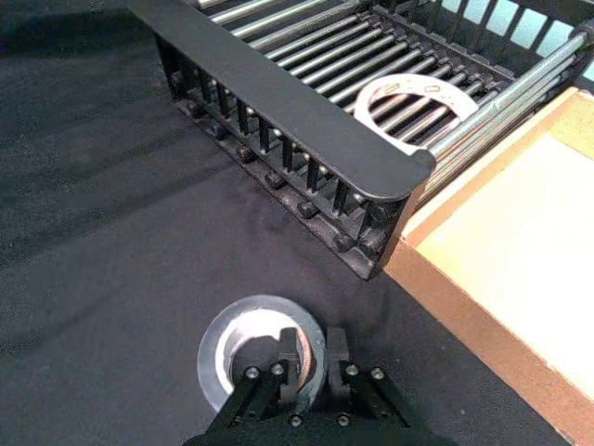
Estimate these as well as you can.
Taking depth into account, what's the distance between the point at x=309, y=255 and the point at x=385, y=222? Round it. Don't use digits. six centimetres
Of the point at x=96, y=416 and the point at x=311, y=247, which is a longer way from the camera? the point at x=311, y=247
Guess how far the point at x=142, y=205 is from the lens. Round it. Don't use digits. twenty-four centimetres
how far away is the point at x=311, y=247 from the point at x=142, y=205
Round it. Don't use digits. twelve centimetres
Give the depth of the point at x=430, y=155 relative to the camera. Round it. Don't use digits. sixteen centimetres
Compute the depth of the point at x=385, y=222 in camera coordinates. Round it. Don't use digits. seventeen centimetres
